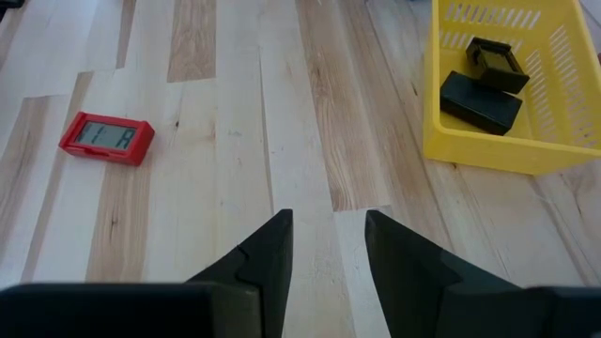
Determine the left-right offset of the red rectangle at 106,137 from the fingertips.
left: 16.9 cm
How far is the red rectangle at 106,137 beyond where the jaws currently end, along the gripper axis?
14.6 cm
